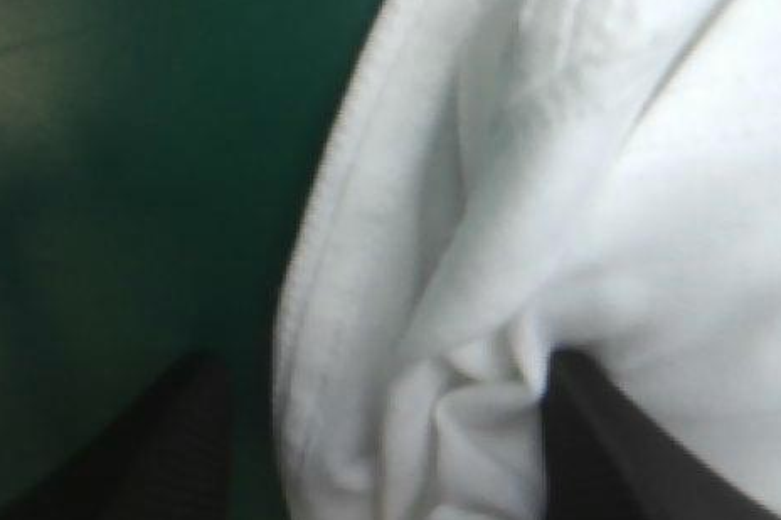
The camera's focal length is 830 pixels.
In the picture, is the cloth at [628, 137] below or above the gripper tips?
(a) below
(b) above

b

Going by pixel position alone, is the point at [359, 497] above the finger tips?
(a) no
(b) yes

a

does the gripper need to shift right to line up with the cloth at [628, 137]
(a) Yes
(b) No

a

